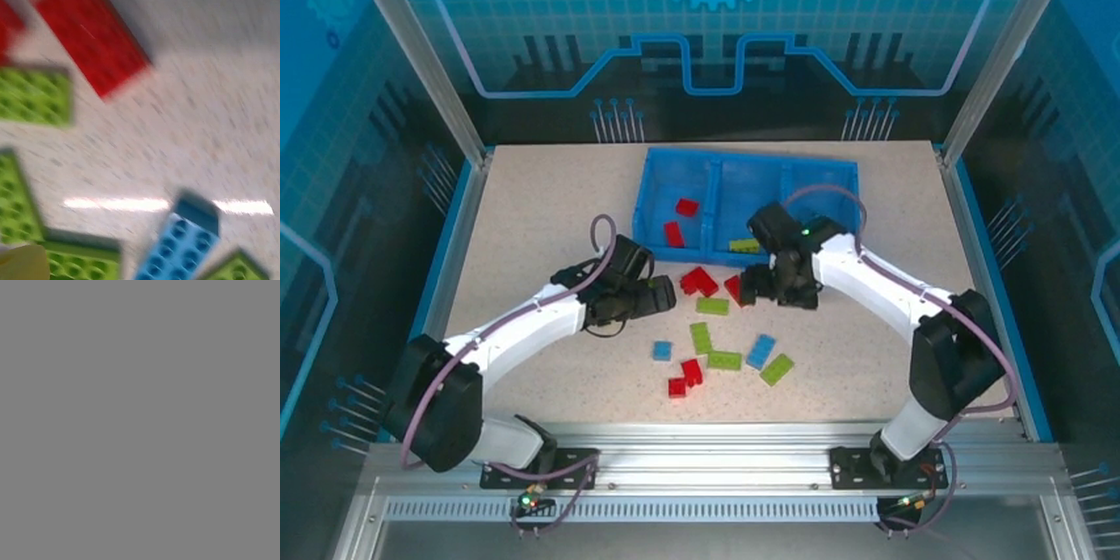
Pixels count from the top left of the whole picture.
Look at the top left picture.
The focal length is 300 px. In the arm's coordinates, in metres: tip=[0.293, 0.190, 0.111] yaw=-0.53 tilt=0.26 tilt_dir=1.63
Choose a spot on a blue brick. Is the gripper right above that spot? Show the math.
Blue brick: pixel (174, 256)
Where the gripper would land: (198, 164)
Offset right in the picture ~ -0.013 m
Offset up in the picture ~ -0.054 m
Picture right, in the arm's axes = (cos(yaw), sin(yaw)) = (cos(-0.53), sin(-0.53)) = (0.863, -0.506)
Picture up, in the arm's axes = (-sin(yaw), cos(yaw)) = (0.506, 0.863)
Move = offset right * picture right + offset up * picture up = -0.013 * (0.863, -0.506) + (-0.054) * (0.506, 0.863) = (-0.039, -0.040) m
Goal = tip + move = (0.293, 0.190) + (-0.039, -0.040) = (0.254, 0.150) m
Distance to move = sqrt((-0.039)**2 + (-0.040)**2) = 0.056 m
Lined up (within 0.02 m)? 0.056 >= 0.02, so no
